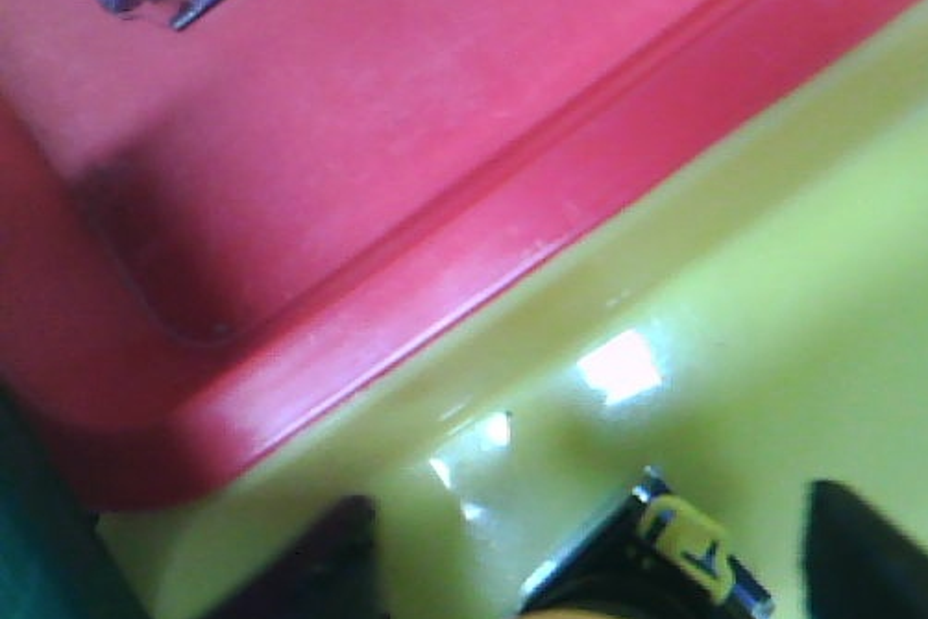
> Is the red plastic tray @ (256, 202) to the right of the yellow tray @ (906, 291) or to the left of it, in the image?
left
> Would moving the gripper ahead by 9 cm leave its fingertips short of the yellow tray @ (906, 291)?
no
